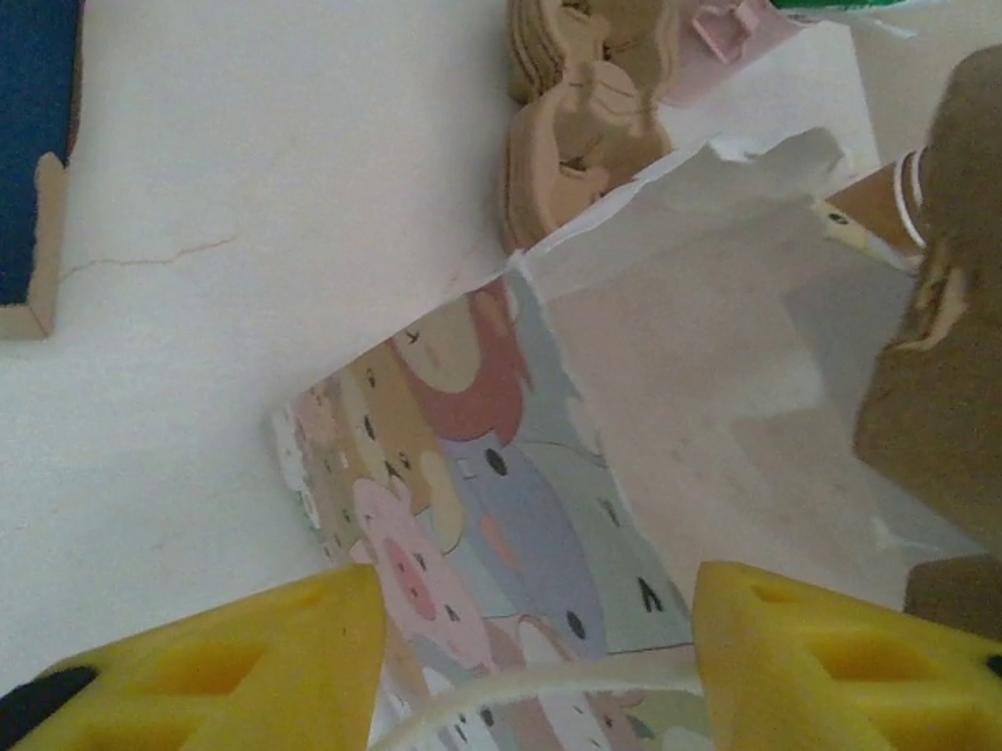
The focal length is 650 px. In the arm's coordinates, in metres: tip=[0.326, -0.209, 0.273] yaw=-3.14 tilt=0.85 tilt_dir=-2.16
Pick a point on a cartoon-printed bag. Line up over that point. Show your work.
Cartoon-printed bag: pixel (502, 537)
Where the gripper would land: (246, 533)
Error right in the image ~ 0.027 m
Error up in the image ~ 0.005 m
Image right, in the arm's axes = (cos(yaw), sin(yaw)) = (cos(-3.14), sin(-3.14)) = (-1.000, -0.002)
Image up, in the arm's axes = (-sin(yaw), cos(yaw)) = (0.002, -1.000)
Move = error right * image right + error up * image up = 0.027 * (-1.000, -0.002) + 0.005 * (0.002, -1.000) = (-0.027, -0.005) m
Goal = tip + move = (0.326, -0.209) + (-0.027, -0.005) = (0.299, -0.214) m
Distance to move = sqrt((-0.027)**2 + (-0.005)**2) = 0.027 m
Lined up before the move (within 0.02 m)? 0.027 >= 0.02, so no
